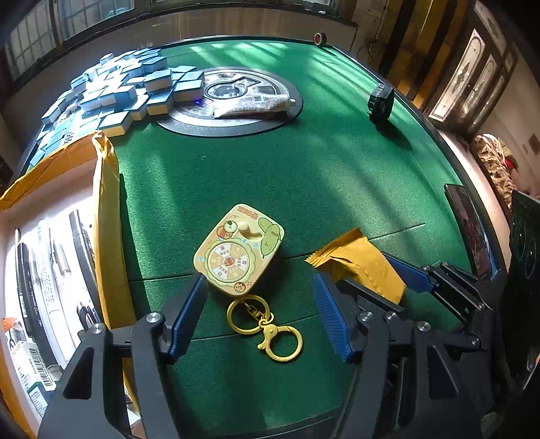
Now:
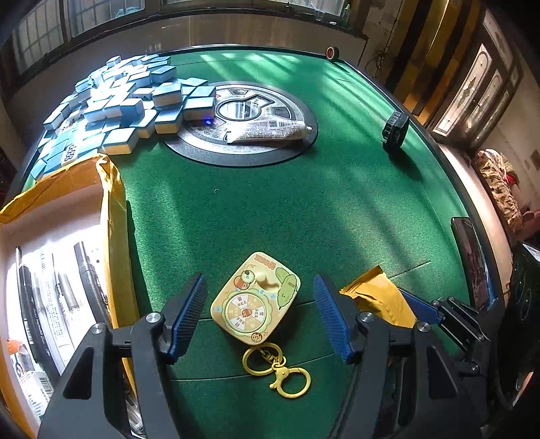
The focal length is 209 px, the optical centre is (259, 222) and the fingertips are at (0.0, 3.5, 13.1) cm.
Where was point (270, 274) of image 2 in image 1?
[253, 224]
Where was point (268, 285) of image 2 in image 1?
[251, 234]
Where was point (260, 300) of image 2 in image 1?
[242, 249]
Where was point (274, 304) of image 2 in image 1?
[258, 253]
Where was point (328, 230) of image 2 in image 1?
[313, 189]
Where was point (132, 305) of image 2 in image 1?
[120, 265]
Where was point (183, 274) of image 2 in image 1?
[170, 233]
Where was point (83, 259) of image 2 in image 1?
[77, 225]
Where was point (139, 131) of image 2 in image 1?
[132, 114]
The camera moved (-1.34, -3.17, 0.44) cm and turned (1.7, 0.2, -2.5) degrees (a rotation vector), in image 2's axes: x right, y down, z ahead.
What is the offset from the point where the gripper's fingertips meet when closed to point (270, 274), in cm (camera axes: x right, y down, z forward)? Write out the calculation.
In image 1: (253, 224)
Lens distortion: small
With the camera's turn undone = (253, 224) rotated by (-1.7, -0.2, 2.5) degrees = (252, 230)
Shift in y = 230 - 274 = -44 px
Pixels from centre = 230 - 222 = 8 px
Depth = (focal length * move down - pixels from centre * move ahead) / shift = (209 * (-3.17) - 8 * 0.44) / (-44) = (-662.53 - 3.52) / (-44) = -666.05 / (-44) = 15.1 cm
Right of the camera = (x - centre x) * depth / focal length = (270 - 259) * 15.1 / 209 = 0.8 cm
Down from the camera = (y - centre y) * depth / focal length = (274 - 222) * 15.1 / 209 = 3.8 cm
Offset = (right, down, depth) - fingertips = (0.8, 3.8, 15.1) - (0.0, 3.5, 13.1) = (0.8, 0.3, 2.0) cm
If I closed now, would that point be between the fingertips? no
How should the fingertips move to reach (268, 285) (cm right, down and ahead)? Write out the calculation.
In image 1: (251, 234)
Lens distortion: small
With the camera's turn undone = (251, 234) rotated by (-1.7, -0.2, 2.5) degrees = (250, 240)
Shift in y = 240 - 285 = -45 px
Pixels from centre = 240 - 222 = 18 px
Depth = (focal length * move down - pixels from centre * move ahead) / shift = (209 * (-3.17) - 18 * 0.44) / (-45) = (-662.53 - 7.92) / (-45) = -670.45 / (-45) = 14.9 cm
Right of the camera: about 0.7 cm
Down from the camera: about 4.7 cm
Offset = (right, down, depth) - fingertips = (0.7, 4.7, 14.9) - (0.0, 3.5, 13.1) = (0.7, 1.2, 1.8) cm
If I closed now, would that point be between the fingertips? maybe
